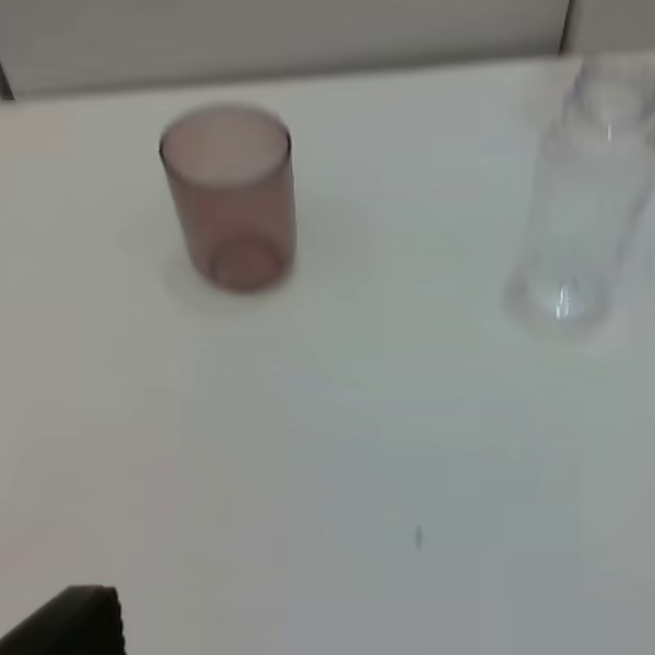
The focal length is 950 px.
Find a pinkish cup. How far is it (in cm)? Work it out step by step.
Position in the image: (227, 155)
Edges: (222, 105), (234, 289)
Span in the image = √((234 - 222)² + (289 - 105)²) = 184 px
Real span ≈ 10.0 cm
Distance = focal length · real span / span in the image = 950 · 10.0 / 184 = 51.6 cm
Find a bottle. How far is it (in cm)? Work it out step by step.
Position in the image: (597, 157)
Edges: (535, 183), (642, 209)
Span in the image = √((642 - 535)² + (209 - 183)²) = 110 px
Real span ≈ 5.9 cm
Distance = focal length · real span / span in the image = 950 · 5.9 / 110 = 51.0 cm
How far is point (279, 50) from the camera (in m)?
0.698
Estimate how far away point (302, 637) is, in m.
0.428
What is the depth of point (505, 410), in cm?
50.9
